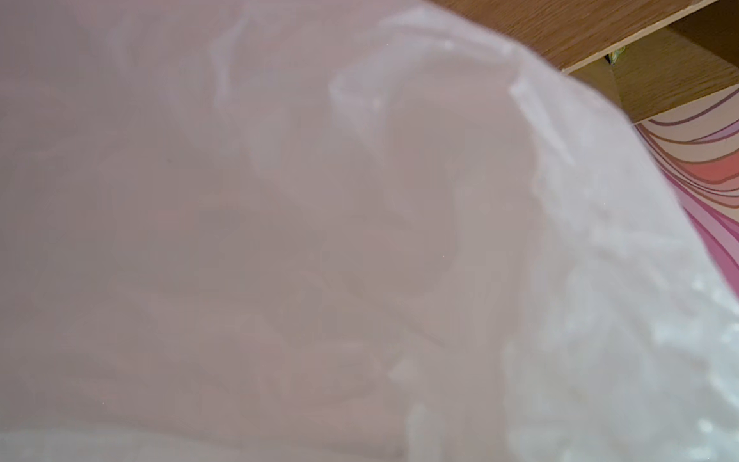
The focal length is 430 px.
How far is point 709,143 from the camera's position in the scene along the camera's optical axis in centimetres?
54.5

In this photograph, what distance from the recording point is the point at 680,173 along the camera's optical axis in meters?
0.573

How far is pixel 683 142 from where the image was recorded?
0.570 metres

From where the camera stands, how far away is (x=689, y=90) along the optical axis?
1.565 ft

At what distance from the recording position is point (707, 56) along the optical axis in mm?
461

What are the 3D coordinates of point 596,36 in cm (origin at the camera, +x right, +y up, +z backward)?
(15.5, 12.3, -27.4)

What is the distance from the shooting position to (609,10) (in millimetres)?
267

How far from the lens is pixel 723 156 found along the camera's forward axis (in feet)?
1.754

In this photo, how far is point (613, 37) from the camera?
0.267m

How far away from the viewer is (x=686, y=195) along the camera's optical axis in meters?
0.569
